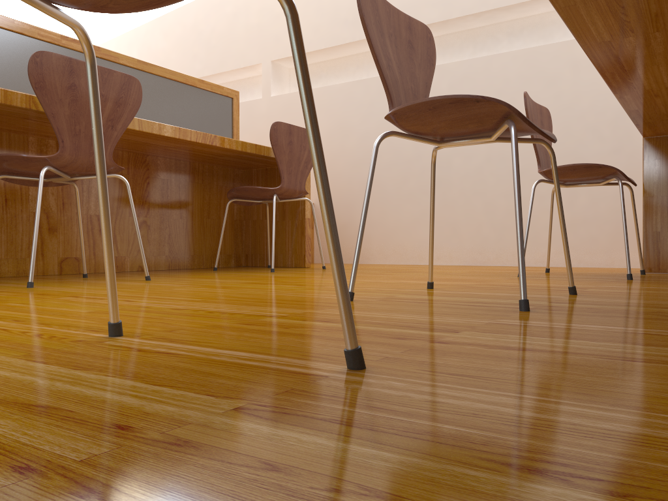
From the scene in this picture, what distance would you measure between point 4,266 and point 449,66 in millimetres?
2582

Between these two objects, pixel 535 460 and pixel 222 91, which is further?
pixel 222 91

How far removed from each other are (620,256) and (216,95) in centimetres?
232

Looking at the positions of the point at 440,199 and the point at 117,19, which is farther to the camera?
the point at 117,19

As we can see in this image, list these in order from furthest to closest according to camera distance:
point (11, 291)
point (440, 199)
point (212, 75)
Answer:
point (212, 75), point (440, 199), point (11, 291)

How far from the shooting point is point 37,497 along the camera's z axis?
0.86ft

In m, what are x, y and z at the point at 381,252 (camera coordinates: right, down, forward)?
(0.30, 0.01, 3.71)

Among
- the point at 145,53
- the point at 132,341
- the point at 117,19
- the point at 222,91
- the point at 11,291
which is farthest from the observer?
the point at 117,19

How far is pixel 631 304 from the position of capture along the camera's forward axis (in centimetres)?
111

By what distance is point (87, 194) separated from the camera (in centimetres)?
252

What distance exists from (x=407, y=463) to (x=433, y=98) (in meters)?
0.92

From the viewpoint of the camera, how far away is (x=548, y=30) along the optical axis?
3.35 metres

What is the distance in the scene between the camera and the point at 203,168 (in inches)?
122

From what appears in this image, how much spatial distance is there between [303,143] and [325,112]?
4.10 ft

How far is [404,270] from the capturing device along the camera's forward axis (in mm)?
2746

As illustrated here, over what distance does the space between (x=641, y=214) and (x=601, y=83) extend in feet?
2.32

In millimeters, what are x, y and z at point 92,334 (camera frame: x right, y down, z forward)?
(-316, 109, 755)

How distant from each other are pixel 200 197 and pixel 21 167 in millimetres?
1323

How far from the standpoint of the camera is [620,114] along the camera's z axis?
294cm

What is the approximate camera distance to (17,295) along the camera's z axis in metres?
1.38

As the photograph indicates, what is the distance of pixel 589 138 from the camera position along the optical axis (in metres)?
3.03

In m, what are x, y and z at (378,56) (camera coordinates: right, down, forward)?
(0.10, -0.42, 1.25)

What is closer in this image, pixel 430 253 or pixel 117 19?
pixel 430 253
